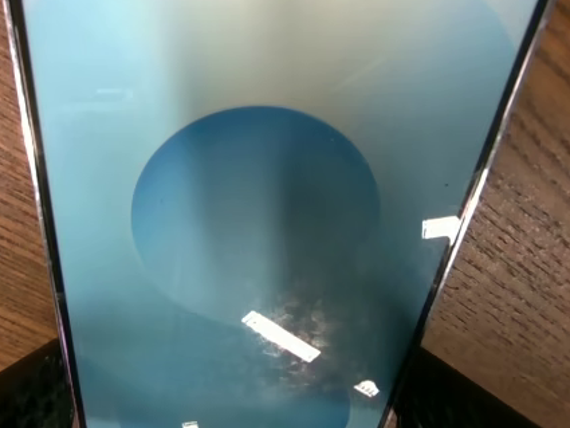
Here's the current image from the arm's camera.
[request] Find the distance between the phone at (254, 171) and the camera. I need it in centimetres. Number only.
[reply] 7.6
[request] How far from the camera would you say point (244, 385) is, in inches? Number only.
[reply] 3.7
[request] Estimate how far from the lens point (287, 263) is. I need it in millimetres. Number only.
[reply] 84
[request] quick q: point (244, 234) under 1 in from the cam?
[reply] No
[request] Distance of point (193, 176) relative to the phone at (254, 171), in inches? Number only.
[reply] 0.4
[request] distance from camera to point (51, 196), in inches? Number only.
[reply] 2.9
